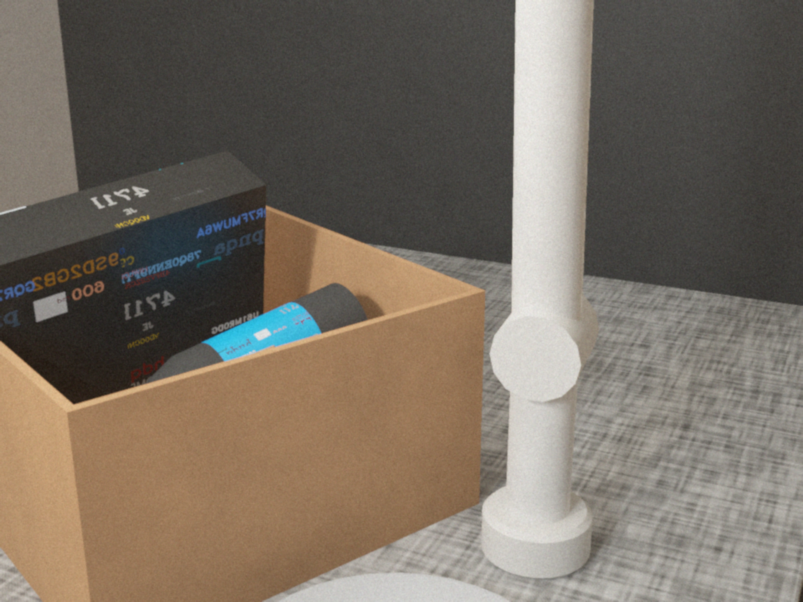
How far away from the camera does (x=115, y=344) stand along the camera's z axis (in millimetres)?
772

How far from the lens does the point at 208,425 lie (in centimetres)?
61.0

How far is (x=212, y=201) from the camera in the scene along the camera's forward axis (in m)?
0.76

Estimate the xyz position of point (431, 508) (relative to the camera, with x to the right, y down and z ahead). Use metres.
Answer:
(0.021, 0.149, 0.753)

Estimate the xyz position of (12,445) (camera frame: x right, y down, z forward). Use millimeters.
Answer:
(-241, 89, 649)

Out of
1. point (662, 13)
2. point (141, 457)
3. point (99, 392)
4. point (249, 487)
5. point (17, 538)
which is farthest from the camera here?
point (662, 13)

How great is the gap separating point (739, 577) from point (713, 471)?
14.3cm

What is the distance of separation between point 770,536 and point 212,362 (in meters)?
0.41

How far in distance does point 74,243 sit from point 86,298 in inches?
1.93

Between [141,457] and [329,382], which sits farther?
[329,382]

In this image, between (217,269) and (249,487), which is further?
(217,269)

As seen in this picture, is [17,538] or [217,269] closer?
[17,538]

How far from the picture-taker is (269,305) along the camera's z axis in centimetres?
95.8

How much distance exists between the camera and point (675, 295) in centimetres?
121.0

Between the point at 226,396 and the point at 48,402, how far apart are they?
0.325 feet

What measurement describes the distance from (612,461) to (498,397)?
14.4 cm

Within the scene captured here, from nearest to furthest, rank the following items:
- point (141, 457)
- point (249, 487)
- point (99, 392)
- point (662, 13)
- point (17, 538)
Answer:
point (141, 457), point (249, 487), point (17, 538), point (99, 392), point (662, 13)

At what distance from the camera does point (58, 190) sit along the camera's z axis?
3.28 m

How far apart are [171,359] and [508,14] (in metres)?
0.68

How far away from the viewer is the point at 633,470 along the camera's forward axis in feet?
2.73

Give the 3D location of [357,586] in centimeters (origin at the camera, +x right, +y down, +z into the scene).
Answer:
(-2.7, 17.9, 65.6)

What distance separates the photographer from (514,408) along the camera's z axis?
26.72 inches

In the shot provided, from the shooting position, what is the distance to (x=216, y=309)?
2.686 feet
